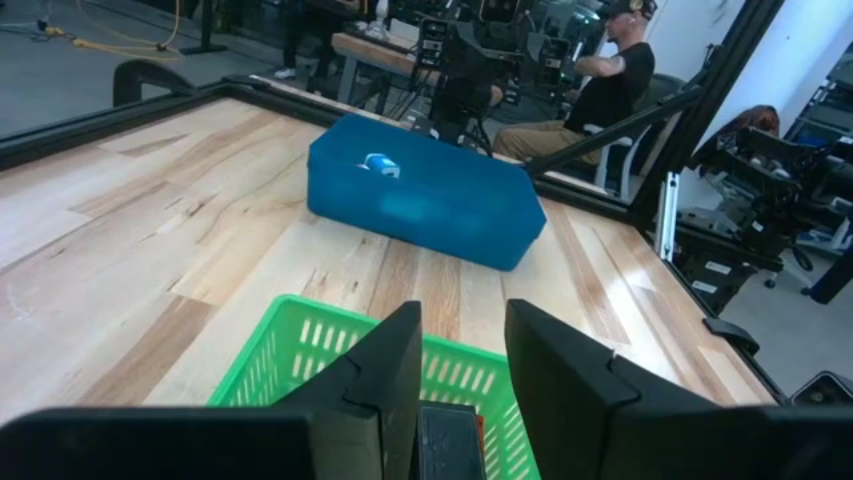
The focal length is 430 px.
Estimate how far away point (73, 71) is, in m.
2.973
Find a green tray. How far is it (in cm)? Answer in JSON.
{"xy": [300, 339], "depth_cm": 25.7}
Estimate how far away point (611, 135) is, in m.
0.699
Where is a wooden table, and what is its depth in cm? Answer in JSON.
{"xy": [159, 228], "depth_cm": 36.5}
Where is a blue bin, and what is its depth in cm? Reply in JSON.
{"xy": [440, 212], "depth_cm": 45.1}
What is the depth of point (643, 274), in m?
0.604
